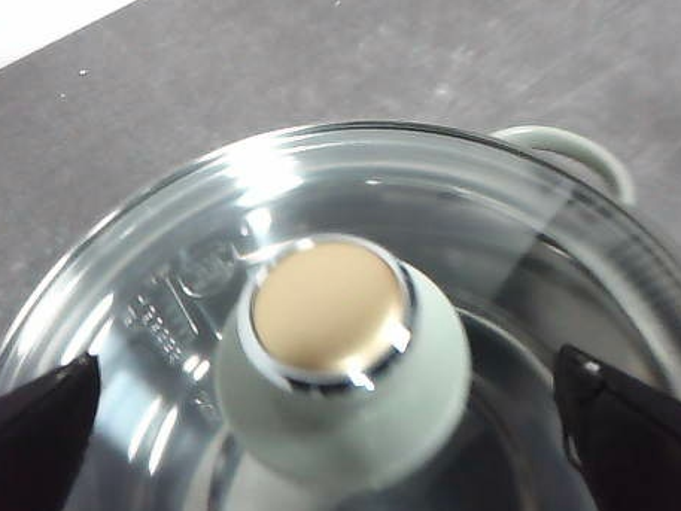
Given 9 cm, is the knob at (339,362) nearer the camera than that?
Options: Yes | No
No
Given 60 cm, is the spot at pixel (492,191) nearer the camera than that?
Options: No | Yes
Yes
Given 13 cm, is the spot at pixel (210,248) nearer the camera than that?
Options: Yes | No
No
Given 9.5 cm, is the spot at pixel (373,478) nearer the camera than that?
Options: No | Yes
No
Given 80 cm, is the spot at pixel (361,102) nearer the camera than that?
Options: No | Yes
Yes
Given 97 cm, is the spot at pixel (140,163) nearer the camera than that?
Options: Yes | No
Yes
